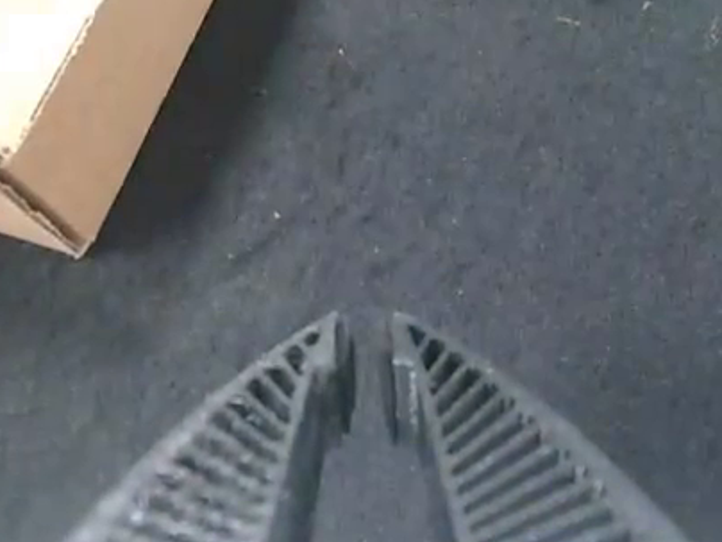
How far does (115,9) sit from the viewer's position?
0.197 m

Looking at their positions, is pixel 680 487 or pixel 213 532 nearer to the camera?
pixel 213 532

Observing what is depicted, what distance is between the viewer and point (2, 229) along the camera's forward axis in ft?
0.736

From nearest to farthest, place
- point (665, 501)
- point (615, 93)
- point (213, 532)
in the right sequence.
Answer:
point (213, 532) < point (665, 501) < point (615, 93)

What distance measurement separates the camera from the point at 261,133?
0.234 meters

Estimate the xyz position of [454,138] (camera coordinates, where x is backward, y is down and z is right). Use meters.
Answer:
(-0.228, -0.038, 0.027)

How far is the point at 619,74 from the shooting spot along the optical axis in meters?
0.229

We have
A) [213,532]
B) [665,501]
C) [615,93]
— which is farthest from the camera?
[615,93]

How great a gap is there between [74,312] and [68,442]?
34mm

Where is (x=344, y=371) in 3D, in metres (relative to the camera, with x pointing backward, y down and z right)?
(-0.126, 0.015, -0.003)

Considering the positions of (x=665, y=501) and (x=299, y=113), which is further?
(x=299, y=113)

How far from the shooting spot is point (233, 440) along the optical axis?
10.5 cm

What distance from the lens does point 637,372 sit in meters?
0.201

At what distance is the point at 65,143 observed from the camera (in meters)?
0.197

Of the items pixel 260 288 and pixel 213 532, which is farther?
pixel 260 288

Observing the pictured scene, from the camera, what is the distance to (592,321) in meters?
0.206

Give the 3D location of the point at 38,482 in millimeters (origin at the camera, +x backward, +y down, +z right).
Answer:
(-207, 51, -78)

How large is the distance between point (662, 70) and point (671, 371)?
8.9 centimetres

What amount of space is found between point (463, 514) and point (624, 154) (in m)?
0.154

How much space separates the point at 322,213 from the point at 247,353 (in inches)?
1.68

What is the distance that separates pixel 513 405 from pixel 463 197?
11.8 cm

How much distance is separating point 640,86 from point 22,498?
7.71 inches

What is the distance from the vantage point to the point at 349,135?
0.231 meters
